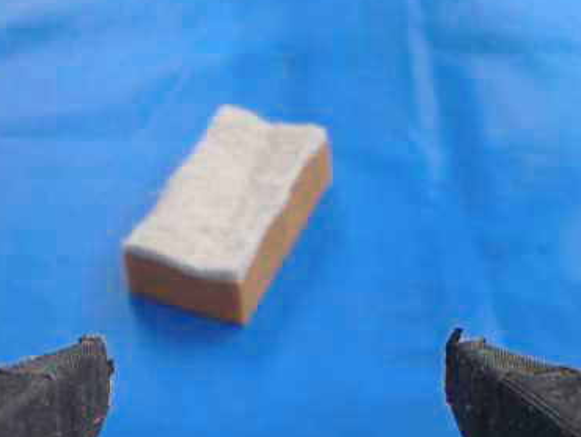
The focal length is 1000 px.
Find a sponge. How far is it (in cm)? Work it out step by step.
Pixel: (225, 224)
Edges: (172, 176), (290, 247)
Size in the image = sqrt((290 - 172)^2 + (247 - 176)^2) = 138 px
Actual size: about 6.2 cm
Distance from the camera = focal length * actual size / size in the image = 1000 * 6.2 / 138 = 44.9 cm
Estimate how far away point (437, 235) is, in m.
0.46
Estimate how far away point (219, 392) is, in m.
0.40
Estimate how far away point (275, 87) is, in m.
0.55
